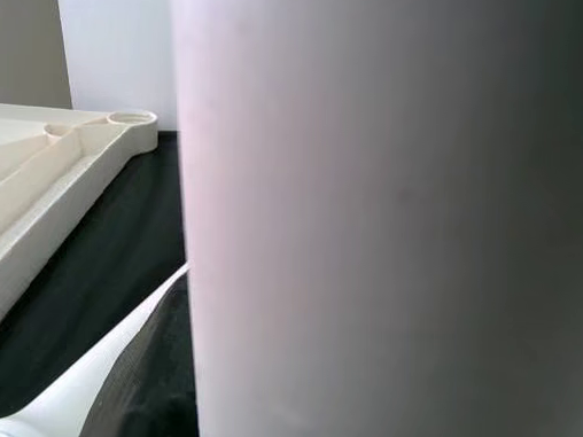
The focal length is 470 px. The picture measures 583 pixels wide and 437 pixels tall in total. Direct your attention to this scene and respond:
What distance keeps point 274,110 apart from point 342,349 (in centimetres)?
2.8

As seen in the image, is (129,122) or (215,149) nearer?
(215,149)

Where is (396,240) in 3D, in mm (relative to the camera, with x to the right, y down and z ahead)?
(11, 2, 49)

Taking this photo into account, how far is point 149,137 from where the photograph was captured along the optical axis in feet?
1.696

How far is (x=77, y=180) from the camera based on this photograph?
1.269 feet

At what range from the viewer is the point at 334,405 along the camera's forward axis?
58 millimetres

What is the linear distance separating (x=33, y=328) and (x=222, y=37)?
26.5 centimetres

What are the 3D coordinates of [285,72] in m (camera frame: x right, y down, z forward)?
(-0.001, -0.015, 0.047)

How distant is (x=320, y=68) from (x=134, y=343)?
0.173 ft

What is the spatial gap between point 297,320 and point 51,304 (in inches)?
10.67

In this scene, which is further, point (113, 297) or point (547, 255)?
point (113, 297)

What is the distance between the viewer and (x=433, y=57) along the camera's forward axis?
43 millimetres

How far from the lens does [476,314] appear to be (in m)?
0.052

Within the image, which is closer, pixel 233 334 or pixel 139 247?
pixel 233 334

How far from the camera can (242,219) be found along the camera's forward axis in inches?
2.15

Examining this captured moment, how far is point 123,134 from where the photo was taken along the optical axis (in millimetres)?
484

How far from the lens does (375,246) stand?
5.0 cm
